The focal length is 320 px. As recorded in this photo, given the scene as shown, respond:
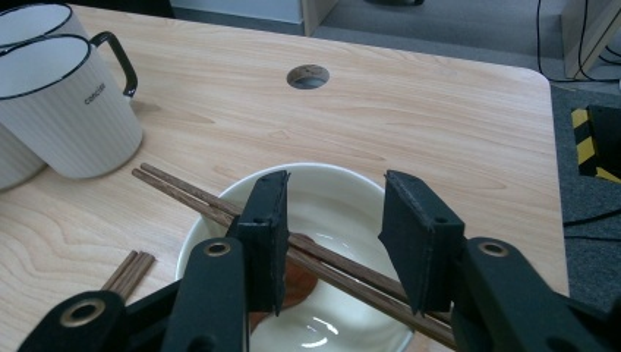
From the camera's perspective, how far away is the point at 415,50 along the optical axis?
1444 millimetres

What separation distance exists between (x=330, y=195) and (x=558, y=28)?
1.851 metres

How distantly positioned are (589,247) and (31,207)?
1.133m

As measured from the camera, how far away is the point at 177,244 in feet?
0.796

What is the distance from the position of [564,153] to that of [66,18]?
128.3 centimetres

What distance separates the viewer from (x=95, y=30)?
491mm

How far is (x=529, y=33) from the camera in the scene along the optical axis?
4.807ft

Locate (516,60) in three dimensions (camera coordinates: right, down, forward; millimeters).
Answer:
(882, -490, 1345)

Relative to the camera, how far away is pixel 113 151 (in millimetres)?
283

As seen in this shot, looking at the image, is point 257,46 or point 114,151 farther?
point 257,46

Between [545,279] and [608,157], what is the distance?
3.582 ft

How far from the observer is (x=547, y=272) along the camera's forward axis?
20.9cm

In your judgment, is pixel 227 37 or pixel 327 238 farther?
pixel 227 37

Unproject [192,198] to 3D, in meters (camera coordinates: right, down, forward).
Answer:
(-0.064, 0.013, 0.175)

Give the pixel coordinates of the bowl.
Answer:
[344, 192]

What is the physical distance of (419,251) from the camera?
0.252ft

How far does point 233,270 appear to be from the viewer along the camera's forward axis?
0.203 ft

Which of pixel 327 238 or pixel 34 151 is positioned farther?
pixel 34 151
